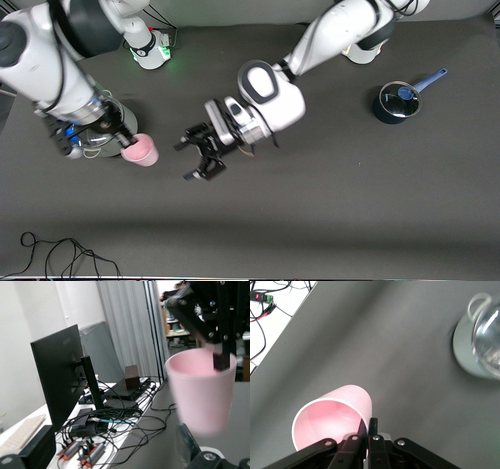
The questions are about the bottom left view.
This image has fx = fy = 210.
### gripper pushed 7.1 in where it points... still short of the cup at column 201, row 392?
nope

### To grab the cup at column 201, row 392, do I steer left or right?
It's right for the cup at column 201, row 392.

